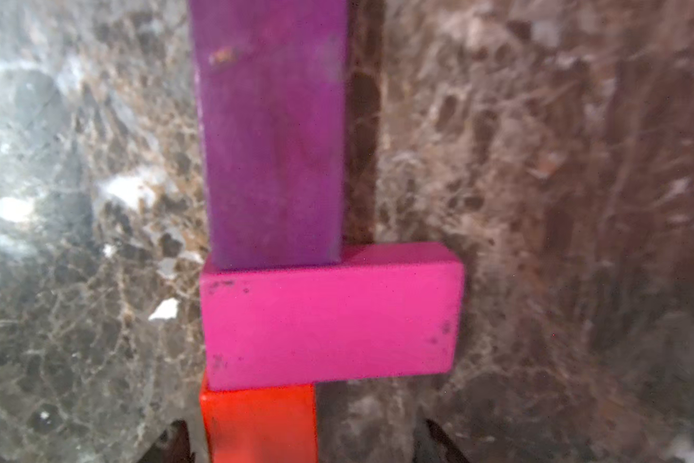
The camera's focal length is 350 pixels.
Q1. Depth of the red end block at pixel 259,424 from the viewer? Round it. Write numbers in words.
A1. nine centimetres

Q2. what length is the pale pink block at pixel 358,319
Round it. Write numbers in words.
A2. six centimetres

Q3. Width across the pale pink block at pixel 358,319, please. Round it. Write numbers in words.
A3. three centimetres

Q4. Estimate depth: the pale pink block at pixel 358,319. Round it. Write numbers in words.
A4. eight centimetres

